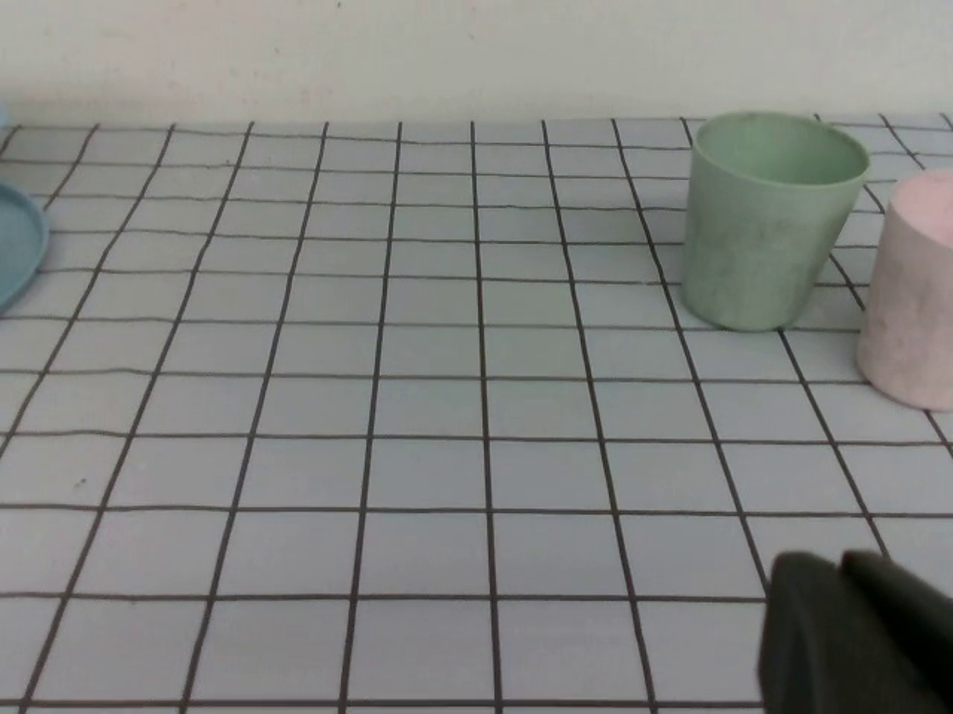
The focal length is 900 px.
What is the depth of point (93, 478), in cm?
31.7
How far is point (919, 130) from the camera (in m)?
0.566
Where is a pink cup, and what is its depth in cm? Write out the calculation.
Location: (916, 290)
Endpoints: (905, 179), (905, 403)
Span in pixels = 403 - 179 = 224 px
Real span ≈ 9.0 cm
Depth = focal length × real span / span in pixels = 900 × 9.0 / 224 = 36.2 cm
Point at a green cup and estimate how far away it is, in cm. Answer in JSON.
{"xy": [773, 219], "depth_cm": 35.9}
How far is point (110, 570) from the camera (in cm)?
28.8
